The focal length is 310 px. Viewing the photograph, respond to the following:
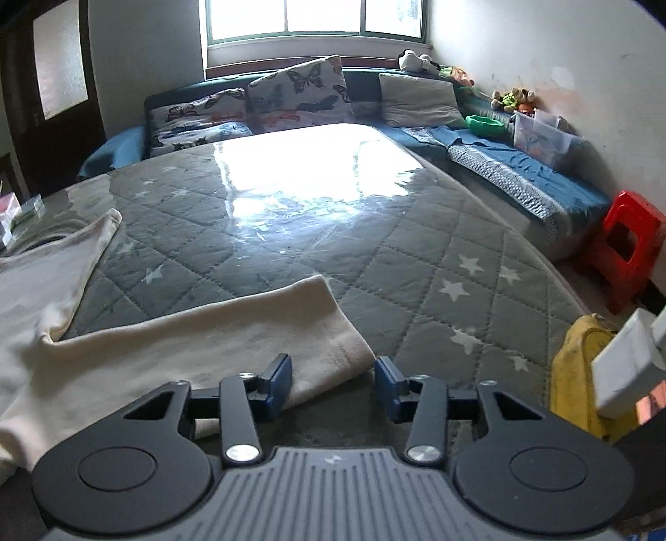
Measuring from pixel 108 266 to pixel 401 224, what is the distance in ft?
0.934

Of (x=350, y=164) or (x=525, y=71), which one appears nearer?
(x=350, y=164)

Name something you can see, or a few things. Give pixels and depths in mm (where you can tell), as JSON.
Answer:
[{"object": "clear bin", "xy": [541, 133]}, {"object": "red stool", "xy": [629, 246]}, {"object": "green bowl", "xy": [485, 125], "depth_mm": 1554}]

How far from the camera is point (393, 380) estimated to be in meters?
0.106

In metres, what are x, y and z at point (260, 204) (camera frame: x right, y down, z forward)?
(-0.076, -0.087, 0.306)

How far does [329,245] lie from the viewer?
0.253 metres

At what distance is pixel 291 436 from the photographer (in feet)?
0.456

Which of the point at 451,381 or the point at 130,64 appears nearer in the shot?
the point at 451,381

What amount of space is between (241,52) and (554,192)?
241.5 cm

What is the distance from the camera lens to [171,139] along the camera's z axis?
4.526 feet

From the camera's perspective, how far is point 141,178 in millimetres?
396

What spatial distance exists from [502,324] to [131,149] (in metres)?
1.734

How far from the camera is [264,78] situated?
4.959ft

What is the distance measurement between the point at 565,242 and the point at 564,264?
0.218 meters

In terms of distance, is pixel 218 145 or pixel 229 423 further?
pixel 218 145

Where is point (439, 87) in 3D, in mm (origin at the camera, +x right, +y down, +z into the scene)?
(743, -1417, 1740)

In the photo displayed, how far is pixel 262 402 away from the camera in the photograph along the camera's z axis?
9.3cm

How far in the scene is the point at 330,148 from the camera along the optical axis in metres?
0.438
